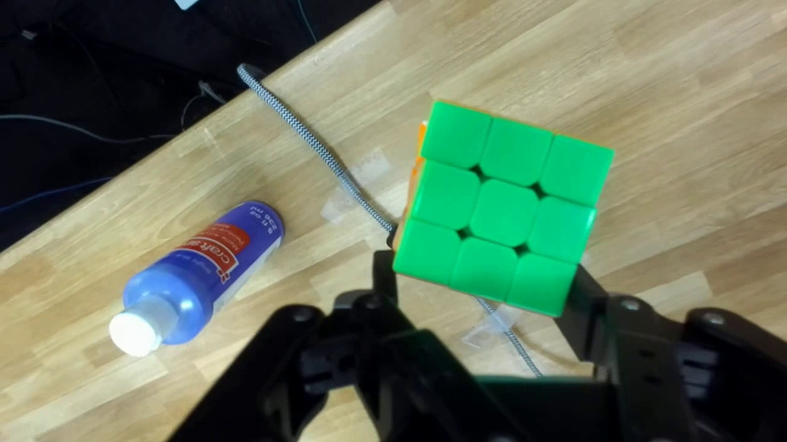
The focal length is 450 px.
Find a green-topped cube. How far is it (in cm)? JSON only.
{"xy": [504, 211], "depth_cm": 14.2}
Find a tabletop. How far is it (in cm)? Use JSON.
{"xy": [677, 154], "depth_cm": 32.5}
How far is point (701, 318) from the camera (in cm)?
11.8
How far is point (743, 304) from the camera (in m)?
0.36
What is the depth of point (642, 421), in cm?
7.5
